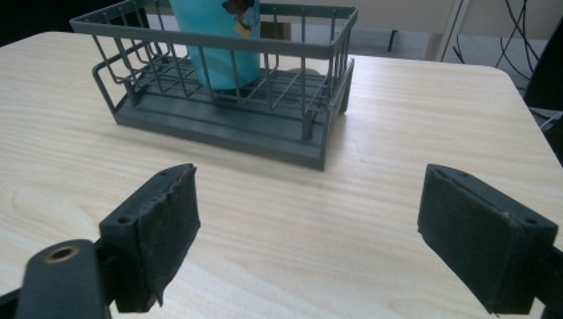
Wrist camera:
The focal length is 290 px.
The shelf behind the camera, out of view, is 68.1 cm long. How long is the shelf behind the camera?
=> 68.1 cm
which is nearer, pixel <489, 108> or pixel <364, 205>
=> pixel <364, 205>
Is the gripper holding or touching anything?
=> No, the gripper is open and isn't holding anything.
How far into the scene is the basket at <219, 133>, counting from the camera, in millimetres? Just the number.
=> 267
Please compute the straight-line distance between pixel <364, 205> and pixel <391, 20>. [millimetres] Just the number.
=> 1465
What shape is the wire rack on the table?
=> Rectangular
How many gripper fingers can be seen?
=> Two
